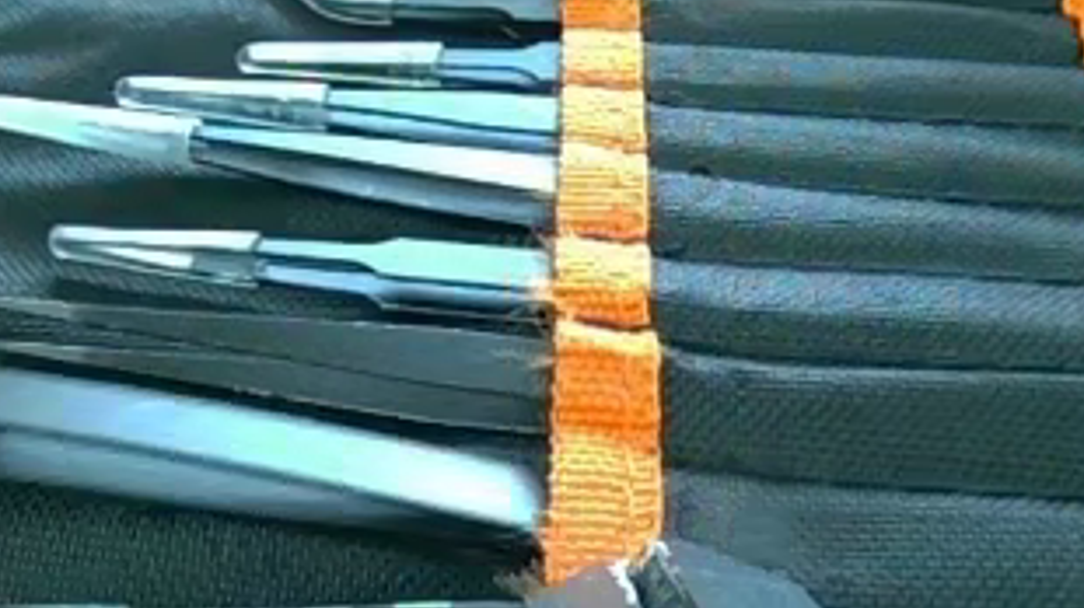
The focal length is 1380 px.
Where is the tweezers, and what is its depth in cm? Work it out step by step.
Pixel: (407, 274)
Edge pixels: (52, 261), (545, 282)
Size in pixels = sqrt((545 - 52)^2 + (282 - 261)^2) = 493 px
True size: about 5.5 cm
Depth = focal length * true size / size in pixels = 1380 * 5.5 / 493 = 15.4 cm
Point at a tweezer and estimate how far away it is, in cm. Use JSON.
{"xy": [498, 186], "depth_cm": 15.0}
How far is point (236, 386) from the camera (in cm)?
12.7
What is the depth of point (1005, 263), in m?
0.150
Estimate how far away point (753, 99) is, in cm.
16.9
